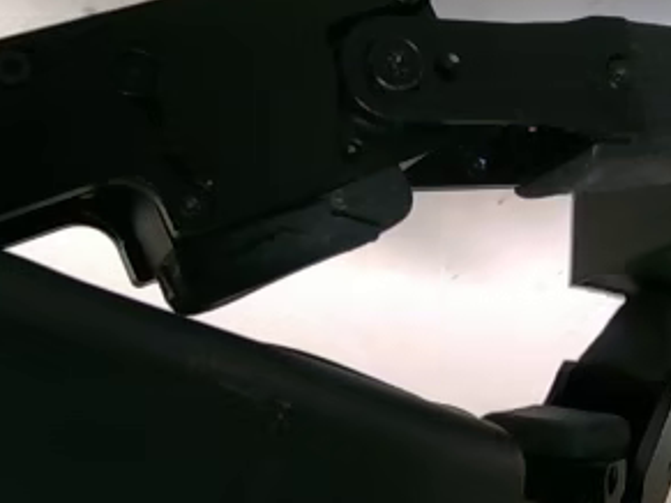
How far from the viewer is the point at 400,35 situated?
0.285 ft

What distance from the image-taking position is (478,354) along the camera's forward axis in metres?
0.380

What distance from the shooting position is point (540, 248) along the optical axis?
27.2 centimetres

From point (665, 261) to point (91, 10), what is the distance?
0.410ft

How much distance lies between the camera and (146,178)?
0.079 metres

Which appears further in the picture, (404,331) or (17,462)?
(404,331)

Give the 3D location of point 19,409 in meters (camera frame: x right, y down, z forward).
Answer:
(-0.019, 0.010, 0.059)

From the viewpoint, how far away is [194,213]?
0.080m

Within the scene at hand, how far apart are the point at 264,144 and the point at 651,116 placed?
0.043 metres

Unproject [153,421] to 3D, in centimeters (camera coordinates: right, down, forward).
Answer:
(-1.2, 1.1, 6.4)

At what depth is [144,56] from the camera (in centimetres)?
7.9

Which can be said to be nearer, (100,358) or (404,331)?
(100,358)

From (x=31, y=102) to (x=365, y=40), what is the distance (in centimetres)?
3.0

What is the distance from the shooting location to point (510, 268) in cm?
29.1

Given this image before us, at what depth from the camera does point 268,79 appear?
0.083 m

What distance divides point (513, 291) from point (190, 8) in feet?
0.795

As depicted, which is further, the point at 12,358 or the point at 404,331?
the point at 404,331

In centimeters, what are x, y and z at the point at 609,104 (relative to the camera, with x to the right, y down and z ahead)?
(2.9, -1.6, 9.4)

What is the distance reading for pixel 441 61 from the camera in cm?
8.8
